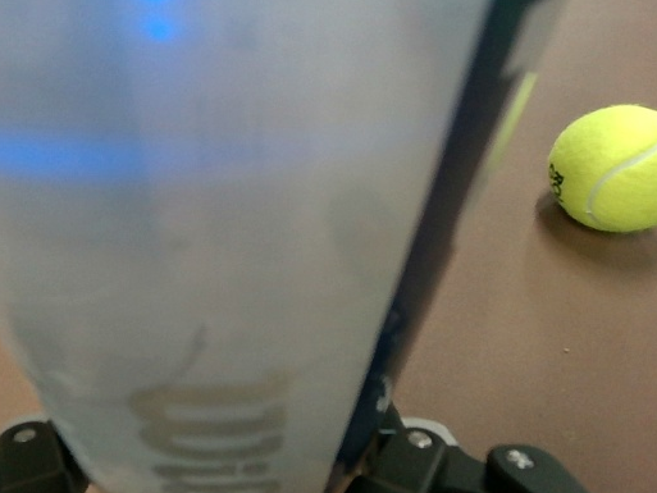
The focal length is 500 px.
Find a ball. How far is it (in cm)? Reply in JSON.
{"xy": [611, 159], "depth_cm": 24.9}
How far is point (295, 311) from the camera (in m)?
0.062
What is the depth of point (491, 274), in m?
0.262
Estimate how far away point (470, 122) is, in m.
0.154
